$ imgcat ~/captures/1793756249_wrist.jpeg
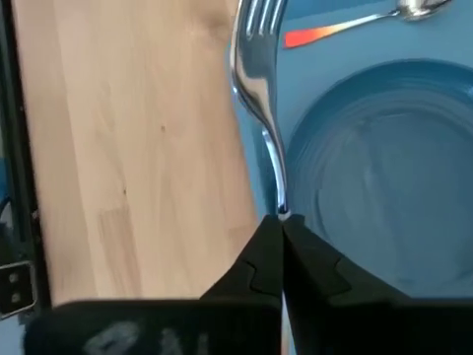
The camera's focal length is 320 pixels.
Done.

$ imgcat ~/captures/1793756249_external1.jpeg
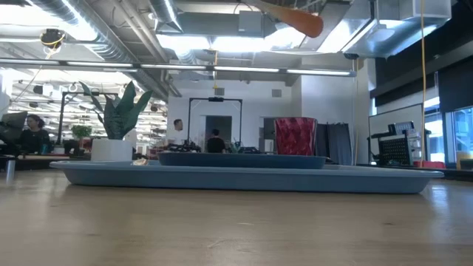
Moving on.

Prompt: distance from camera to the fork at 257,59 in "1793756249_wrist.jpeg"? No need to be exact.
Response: 4 inches

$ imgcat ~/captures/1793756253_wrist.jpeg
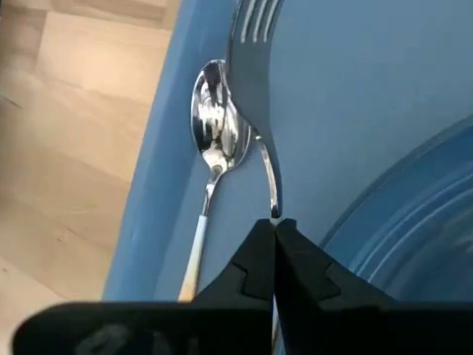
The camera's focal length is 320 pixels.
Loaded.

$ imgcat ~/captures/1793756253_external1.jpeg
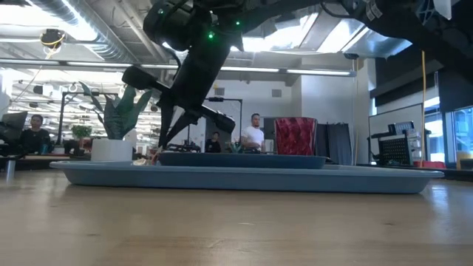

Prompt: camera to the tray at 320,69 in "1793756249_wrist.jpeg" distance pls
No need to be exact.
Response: 13 inches

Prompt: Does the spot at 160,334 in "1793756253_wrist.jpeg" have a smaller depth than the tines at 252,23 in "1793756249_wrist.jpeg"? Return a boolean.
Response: true

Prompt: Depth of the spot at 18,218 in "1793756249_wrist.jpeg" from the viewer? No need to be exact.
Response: 13 inches

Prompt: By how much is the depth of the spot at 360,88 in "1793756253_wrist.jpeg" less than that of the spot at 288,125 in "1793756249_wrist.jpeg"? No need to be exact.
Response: 7 inches

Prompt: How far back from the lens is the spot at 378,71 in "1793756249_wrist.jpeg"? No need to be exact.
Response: 11 inches

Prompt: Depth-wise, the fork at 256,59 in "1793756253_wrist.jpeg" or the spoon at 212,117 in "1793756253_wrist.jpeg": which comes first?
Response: the fork

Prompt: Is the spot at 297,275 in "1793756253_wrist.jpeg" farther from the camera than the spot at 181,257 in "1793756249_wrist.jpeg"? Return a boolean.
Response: false

